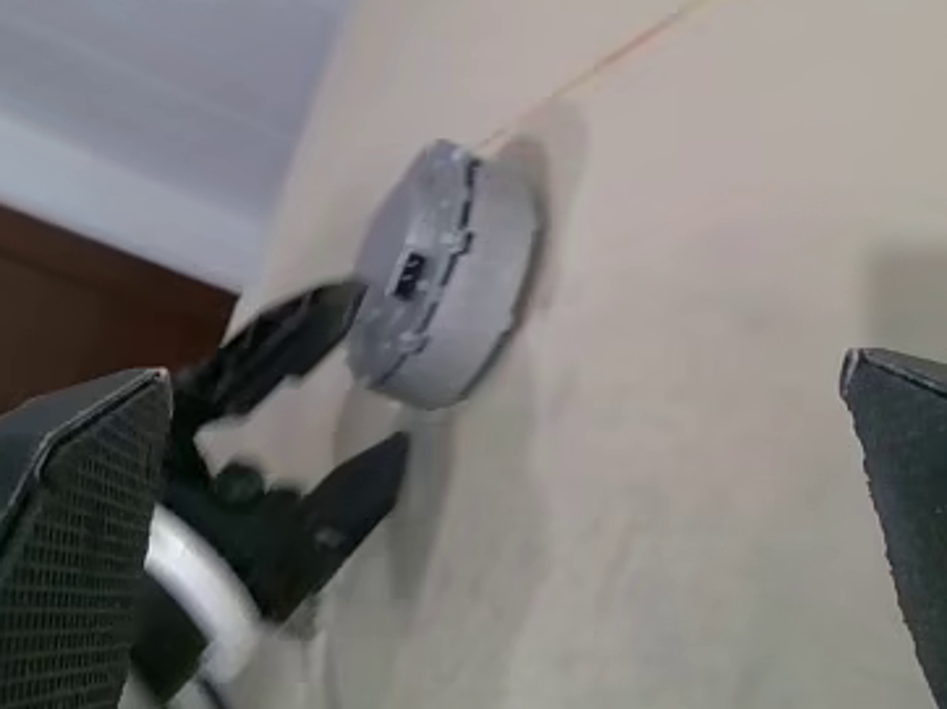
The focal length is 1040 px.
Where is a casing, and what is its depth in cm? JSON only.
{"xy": [446, 268], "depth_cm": 31.4}
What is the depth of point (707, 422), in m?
0.215
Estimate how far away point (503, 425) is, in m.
0.301
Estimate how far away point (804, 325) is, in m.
0.197
